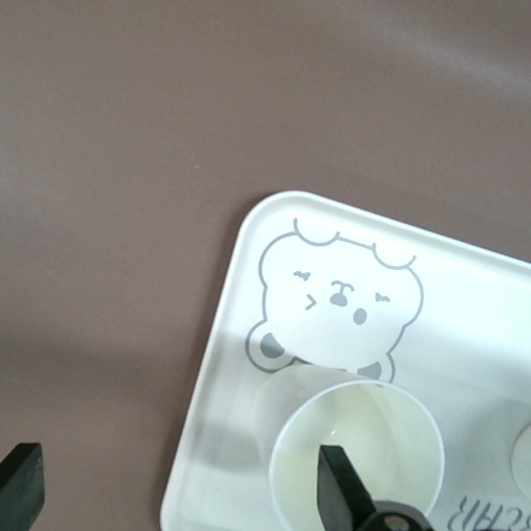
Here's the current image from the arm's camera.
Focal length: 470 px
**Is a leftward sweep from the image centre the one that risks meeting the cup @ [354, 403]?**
No

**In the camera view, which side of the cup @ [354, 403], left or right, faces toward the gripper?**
Left

